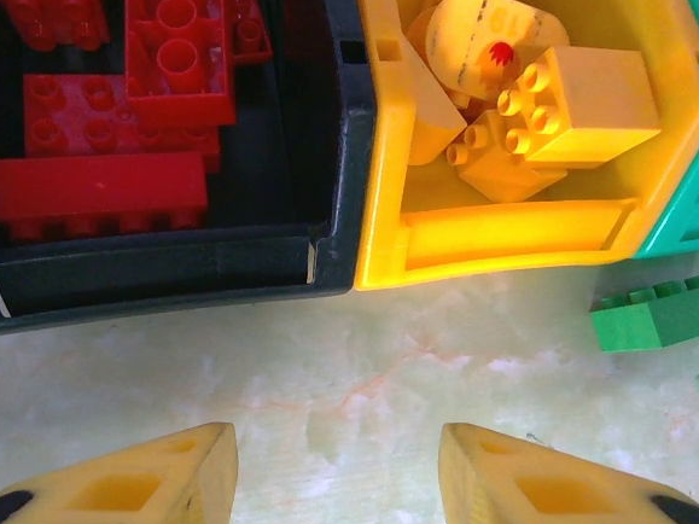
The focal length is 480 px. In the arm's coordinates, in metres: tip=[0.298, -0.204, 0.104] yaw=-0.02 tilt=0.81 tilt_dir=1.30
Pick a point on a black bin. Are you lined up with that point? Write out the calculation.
Black bin: at (279, 238)
Going straight down, the gripper lands at: (278, 407)
Offset right in the image ≈ -0.008 m
Offset up in the image ≈ 0.051 m
Image right, in the arm's axes = (cos(yaw), sin(yaw)) = (cos(-0.02), sin(-0.02)) = (1.000, -0.020)
Image up, in the arm's axes = (-sin(yaw), cos(yaw)) = (0.020, 1.000)
Move = offset right × image right + offset up × image up = -0.008 × (1.000, -0.020) + 0.051 × (0.020, 1.000) = (-0.007, 0.051) m
Goal = tip + move = (0.298, -0.204) + (-0.007, 0.051) = (0.291, -0.153) m
Distance to move = √((-0.007)² + 0.051²) = 0.051 m
Lined up (within 0.02 m)? 0.051 ≥ 0.02, so no
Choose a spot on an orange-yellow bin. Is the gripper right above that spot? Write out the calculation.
Orange-yellow bin: at (430, 227)
Going straight down, the gripper lands at: (278, 407)
Offset right in the image ≈ 0.042 m
Offset up in the image ≈ 0.059 m
Image right, in the arm's axes = (cos(yaw), sin(yaw)) = (cos(-0.02), sin(-0.02)) = (1.000, -0.020)
Image up, in the arm's axes = (-sin(yaw), cos(yaw)) = (0.020, 1.000)
Move = offset right × image right + offset up × image up = 0.042 × (1.000, -0.020) + 0.059 × (0.020, 1.000) = (0.043, 0.058) m
Goal = tip + move = (0.298, -0.204) + (0.043, 0.058) = (0.341, -0.146) m
Distance to move = √(0.043² + 0.058²) = 0.072 m
Lined up (within 0.02 m)? 0.072 ≥ 0.02, so no
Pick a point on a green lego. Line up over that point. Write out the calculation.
Green lego: at (665, 314)
Going straight down, the gripper lands at: (278, 407)
Offset right in the image ≈ 0.152 m
Offset up in the image ≈ 0.038 m
Image right, in the arm's axes = (cos(yaw), sin(yaw)) = (cos(-0.02), sin(-0.02)) = (1.000, -0.020)
Image up, in the arm's axes = (-sin(yaw), cos(yaw)) = (0.020, 1.000)
Move = offset right × image right + offset up × image up = 0.152 × (1.000, -0.020) + 0.038 × (0.020, 1.000) = (0.153, 0.035) m
Goal = tip + move = (0.298, -0.204) + (0.153, 0.035) = (0.451, -0.169) m
Distance to move = √(0.153² + 0.035²) = 0.157 m
Already lined up (within 0.02 m)? 0.157 ≥ 0.02, so no
